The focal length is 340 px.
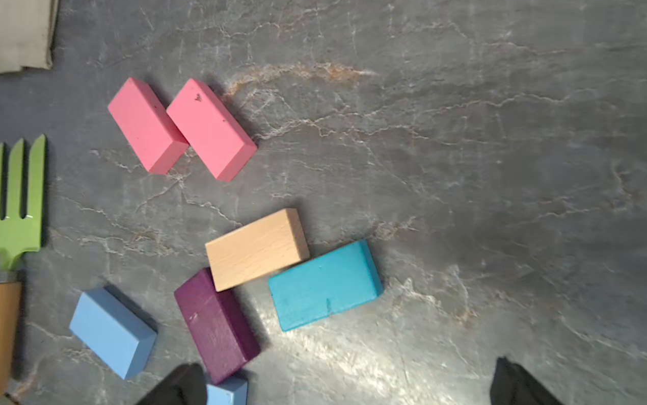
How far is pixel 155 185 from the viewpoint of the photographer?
25.2cm

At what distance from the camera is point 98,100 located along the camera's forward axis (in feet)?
0.903

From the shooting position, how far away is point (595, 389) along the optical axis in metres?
0.153

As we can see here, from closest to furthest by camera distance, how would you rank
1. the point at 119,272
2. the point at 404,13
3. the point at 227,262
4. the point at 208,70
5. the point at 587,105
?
the point at 587,105
the point at 404,13
the point at 227,262
the point at 208,70
the point at 119,272

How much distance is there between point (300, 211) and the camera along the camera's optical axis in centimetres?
21.0

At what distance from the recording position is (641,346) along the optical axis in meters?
0.147

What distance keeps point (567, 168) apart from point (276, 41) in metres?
0.179

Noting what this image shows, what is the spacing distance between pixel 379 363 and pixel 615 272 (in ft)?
0.400

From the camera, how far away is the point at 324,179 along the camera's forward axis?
0.204 meters

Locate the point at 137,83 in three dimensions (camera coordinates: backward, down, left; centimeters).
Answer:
(-24.2, -7.6, 12.7)

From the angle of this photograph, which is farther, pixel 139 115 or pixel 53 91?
pixel 53 91

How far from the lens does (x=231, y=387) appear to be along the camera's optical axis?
211mm

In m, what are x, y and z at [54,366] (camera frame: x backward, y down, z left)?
(-0.281, 0.118, 0.207)

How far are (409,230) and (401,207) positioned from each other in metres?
0.013

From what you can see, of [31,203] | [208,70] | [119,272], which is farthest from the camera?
[31,203]

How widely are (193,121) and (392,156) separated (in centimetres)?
12.7

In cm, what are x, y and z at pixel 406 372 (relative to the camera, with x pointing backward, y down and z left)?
(-18.4, 8.5, -4.5)

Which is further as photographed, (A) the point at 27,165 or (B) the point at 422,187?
(A) the point at 27,165

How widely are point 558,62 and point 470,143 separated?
54 millimetres

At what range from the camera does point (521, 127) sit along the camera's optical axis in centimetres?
16.6

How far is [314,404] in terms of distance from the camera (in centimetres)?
20.2

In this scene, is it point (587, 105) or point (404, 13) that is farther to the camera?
point (404, 13)

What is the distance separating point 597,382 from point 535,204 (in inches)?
3.15
